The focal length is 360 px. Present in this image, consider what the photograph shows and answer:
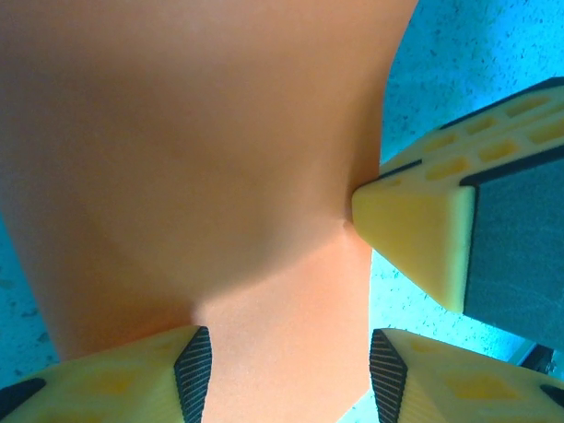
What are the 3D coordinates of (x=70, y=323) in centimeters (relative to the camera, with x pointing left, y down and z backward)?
(4.5, 2.4, -7.6)

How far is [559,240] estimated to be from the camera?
0.238 ft

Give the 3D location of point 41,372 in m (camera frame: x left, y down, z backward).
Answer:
(0.044, 0.029, -0.065)

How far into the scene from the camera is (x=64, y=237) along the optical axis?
0.068 meters

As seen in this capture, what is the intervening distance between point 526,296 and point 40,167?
0.103m

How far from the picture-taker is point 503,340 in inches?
11.73

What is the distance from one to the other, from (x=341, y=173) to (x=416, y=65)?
0.059m

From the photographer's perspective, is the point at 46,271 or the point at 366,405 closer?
the point at 46,271

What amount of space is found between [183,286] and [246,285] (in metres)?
0.018

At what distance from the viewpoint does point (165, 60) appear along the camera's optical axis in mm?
68

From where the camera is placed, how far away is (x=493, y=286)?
0.270ft

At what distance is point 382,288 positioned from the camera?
0.526 ft

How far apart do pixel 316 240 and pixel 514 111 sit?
67 millimetres

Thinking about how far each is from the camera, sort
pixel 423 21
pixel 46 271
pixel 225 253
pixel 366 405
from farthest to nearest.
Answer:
pixel 366 405, pixel 423 21, pixel 225 253, pixel 46 271

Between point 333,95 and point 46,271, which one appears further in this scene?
point 333,95

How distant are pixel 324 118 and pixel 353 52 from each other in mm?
20

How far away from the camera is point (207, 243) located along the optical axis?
0.086 m

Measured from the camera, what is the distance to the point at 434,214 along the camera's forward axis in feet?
0.270

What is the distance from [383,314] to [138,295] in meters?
0.122

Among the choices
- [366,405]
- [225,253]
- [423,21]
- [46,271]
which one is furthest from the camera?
[366,405]

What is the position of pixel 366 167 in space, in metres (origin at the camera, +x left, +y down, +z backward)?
(-0.027, -0.014, -0.115)

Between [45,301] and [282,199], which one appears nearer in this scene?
[45,301]

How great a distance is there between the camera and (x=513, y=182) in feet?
0.233
